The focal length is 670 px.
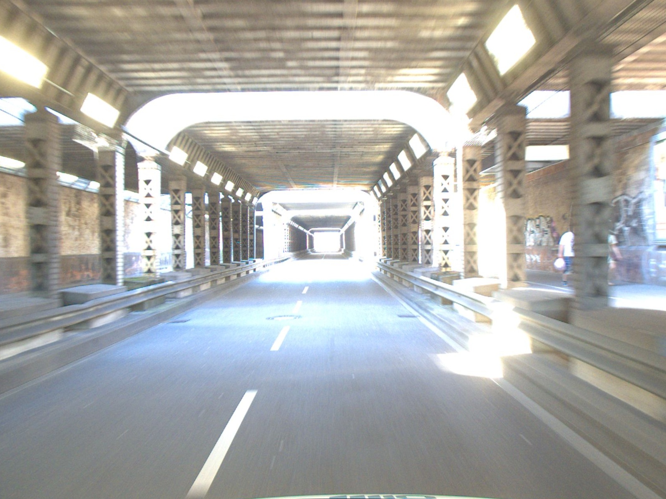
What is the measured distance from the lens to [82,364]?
956 cm

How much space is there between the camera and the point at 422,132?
1780cm

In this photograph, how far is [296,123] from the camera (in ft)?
61.7

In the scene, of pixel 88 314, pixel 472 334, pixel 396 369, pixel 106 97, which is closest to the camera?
pixel 396 369

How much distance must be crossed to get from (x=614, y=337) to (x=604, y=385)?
0.57m

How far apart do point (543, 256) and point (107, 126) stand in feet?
66.4

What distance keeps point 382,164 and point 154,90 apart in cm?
1578

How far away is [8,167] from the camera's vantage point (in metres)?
22.2

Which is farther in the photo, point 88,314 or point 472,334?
point 88,314

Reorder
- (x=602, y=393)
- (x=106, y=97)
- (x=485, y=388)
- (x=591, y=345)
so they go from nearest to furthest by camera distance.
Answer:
(x=602, y=393) < (x=591, y=345) < (x=485, y=388) < (x=106, y=97)

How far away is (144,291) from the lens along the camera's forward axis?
1480 centimetres

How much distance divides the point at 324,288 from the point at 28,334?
14878 millimetres

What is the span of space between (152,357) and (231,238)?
2111 centimetres

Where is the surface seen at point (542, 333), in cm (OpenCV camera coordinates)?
(251, 96, 804)

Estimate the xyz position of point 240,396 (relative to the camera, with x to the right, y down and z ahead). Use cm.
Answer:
(-96, 146, 704)

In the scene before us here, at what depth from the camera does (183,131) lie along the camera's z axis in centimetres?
1929

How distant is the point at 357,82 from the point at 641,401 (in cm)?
974

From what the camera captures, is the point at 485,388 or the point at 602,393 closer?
the point at 602,393

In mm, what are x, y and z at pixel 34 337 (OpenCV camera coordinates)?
(-4064, 1137, 9256)

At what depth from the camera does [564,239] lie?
1946 cm

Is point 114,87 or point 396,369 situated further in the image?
point 114,87

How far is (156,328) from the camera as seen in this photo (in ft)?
46.1

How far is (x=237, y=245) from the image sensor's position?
112 ft
